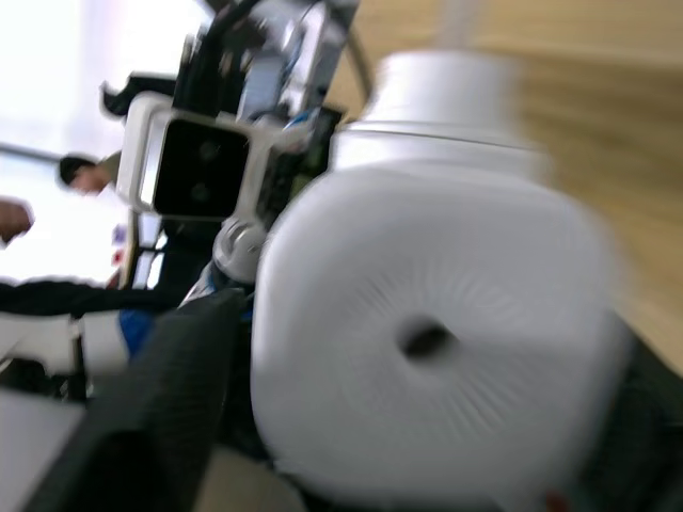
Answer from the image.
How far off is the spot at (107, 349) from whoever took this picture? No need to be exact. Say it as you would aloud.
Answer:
thirty-seven centimetres
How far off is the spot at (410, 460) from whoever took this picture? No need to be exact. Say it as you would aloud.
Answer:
seven centimetres
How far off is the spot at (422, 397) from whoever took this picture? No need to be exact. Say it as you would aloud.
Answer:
seven centimetres
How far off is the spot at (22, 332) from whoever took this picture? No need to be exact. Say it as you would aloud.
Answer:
thirty-four centimetres
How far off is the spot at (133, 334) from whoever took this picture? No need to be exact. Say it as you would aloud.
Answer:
thirty-eight centimetres
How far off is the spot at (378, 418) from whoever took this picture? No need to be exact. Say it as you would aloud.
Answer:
seven centimetres
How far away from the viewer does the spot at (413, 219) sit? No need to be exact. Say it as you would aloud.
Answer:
six centimetres
